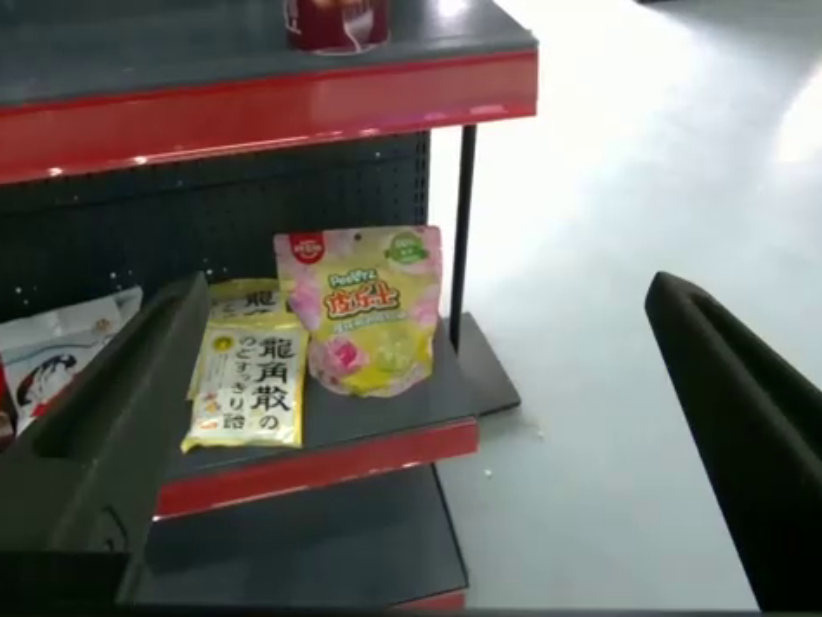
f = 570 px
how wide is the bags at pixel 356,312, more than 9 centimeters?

Yes

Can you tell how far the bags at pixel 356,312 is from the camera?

0.629 meters

